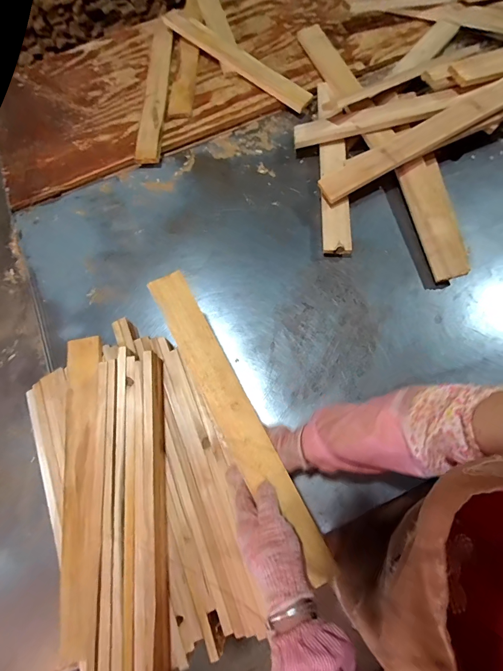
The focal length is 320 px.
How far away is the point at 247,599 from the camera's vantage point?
1.551 feet

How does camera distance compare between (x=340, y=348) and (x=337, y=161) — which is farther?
(x=337, y=161)

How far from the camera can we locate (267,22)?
89.1 cm

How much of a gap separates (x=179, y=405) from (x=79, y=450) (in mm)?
175

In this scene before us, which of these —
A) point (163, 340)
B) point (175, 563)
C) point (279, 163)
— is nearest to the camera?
point (175, 563)

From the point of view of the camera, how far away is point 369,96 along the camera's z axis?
0.735 metres

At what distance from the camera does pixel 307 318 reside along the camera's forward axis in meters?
0.664

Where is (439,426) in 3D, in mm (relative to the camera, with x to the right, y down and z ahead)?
(204, 99, 345)

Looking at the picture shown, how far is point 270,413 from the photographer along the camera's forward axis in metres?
0.607

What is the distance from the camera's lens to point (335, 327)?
2.144 ft

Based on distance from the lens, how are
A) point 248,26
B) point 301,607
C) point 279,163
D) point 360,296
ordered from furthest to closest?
point 248,26 → point 279,163 → point 360,296 → point 301,607

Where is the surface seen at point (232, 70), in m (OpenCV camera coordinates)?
(-0.049, -0.695, 0.835)

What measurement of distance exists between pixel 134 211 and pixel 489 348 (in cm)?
81.6

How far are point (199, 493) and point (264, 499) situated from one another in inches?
5.82

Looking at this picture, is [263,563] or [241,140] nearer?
[263,563]

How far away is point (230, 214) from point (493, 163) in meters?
0.619

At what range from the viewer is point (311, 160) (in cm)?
77.9

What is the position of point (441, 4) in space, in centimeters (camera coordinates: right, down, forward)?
(48.3, -84.3, 80.9)

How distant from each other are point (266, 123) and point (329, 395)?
0.699 metres

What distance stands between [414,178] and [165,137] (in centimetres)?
59.6

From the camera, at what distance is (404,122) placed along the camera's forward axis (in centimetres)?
70.2

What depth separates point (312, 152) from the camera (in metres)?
0.773
